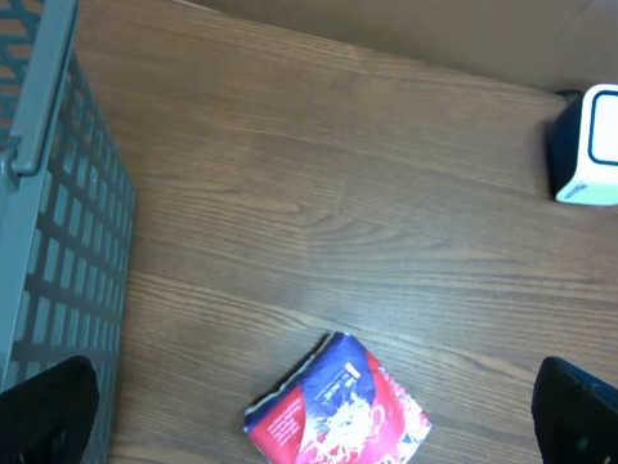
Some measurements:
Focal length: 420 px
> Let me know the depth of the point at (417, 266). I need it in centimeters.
49.1 centimeters
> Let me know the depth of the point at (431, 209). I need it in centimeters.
51.4 centimeters
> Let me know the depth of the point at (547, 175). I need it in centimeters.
53.8 centimeters
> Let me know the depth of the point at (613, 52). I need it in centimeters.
50.7 centimeters
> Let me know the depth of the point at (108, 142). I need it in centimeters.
36.7 centimeters
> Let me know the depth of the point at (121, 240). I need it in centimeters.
42.3 centimeters
